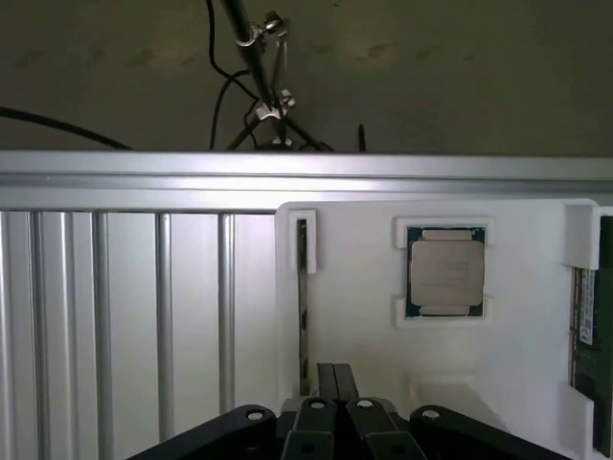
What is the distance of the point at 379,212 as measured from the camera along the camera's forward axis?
22.5 cm

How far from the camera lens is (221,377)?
239mm

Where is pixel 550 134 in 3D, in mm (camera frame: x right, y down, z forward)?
(705, -288, 1075)

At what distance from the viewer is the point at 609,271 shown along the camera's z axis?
0.667 feet

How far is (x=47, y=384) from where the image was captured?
238 millimetres

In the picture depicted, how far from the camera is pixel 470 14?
3.513ft

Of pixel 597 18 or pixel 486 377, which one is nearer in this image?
pixel 486 377

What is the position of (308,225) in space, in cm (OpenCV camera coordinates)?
(0.2, -0.5, 20.3)

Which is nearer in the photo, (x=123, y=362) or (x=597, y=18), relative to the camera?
(x=123, y=362)

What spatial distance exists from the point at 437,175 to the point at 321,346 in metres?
0.127

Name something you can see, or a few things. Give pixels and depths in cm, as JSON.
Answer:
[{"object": "ram", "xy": [304, 308], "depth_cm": 21.6}, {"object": "tray", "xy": [353, 277], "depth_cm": 22.7}]

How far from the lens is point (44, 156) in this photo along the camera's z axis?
23.2 cm

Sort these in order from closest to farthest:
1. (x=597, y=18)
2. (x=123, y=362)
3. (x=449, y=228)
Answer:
1. (x=449, y=228)
2. (x=123, y=362)
3. (x=597, y=18)

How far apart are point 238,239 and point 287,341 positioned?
0.070 meters

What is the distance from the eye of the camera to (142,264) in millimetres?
235

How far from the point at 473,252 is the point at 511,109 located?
3.476ft

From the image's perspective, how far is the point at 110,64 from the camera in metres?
1.061

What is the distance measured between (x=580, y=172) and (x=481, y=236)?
0.272 feet
